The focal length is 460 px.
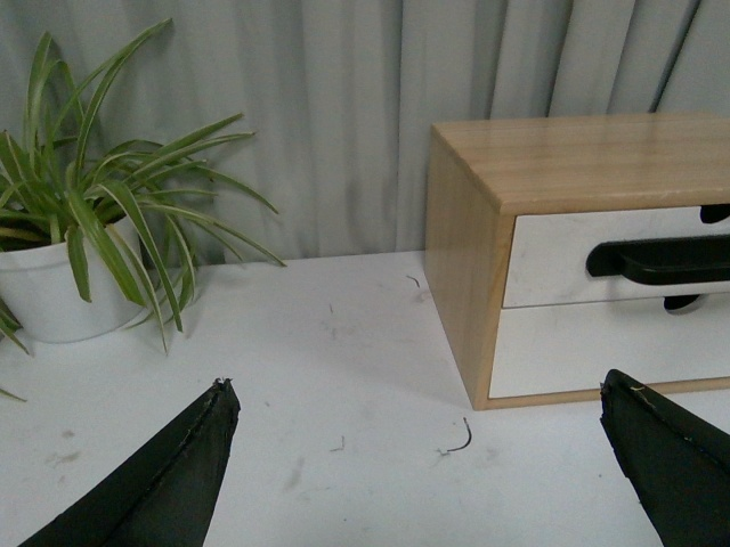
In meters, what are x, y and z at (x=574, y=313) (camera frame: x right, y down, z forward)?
(0.170, 0.028, 0.368)

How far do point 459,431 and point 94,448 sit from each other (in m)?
0.316

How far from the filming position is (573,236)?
12.97 inches

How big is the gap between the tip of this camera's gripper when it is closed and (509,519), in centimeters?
29.3

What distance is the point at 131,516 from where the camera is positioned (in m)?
0.064

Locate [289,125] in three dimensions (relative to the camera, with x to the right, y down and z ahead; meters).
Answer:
(-0.094, -0.191, 0.564)

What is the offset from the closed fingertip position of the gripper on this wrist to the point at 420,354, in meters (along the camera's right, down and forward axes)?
(0.051, 0.059, 0.389)

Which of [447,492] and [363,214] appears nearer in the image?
[447,492]

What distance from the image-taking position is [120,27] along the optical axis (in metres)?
0.492

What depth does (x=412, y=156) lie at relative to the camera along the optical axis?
58.7cm

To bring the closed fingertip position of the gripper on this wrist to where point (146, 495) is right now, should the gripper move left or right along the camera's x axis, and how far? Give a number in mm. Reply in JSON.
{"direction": "left", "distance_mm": 41}

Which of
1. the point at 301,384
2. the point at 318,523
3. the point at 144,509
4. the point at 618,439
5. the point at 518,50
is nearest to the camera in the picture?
the point at 144,509

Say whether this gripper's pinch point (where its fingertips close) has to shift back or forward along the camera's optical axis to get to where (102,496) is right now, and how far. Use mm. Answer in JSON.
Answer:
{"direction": "back", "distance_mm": 35}

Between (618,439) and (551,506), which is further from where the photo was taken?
(551,506)

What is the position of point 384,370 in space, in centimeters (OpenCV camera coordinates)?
(2.1, 9.3, 46.8)

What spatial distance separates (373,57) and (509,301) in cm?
34.0

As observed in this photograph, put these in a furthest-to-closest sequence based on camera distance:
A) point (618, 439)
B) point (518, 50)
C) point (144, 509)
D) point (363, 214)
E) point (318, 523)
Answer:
1. point (363, 214)
2. point (518, 50)
3. point (318, 523)
4. point (618, 439)
5. point (144, 509)

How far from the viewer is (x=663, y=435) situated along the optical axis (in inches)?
3.21

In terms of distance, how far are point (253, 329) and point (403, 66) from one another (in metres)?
0.352

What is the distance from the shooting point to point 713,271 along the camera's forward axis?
0.322 meters

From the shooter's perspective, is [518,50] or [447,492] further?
[518,50]

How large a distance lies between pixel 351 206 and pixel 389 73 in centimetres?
17.6

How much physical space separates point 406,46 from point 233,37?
195 millimetres

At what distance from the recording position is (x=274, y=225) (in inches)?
24.84

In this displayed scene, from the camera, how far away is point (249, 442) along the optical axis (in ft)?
1.285

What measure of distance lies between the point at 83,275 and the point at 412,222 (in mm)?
403

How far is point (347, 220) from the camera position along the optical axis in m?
0.636
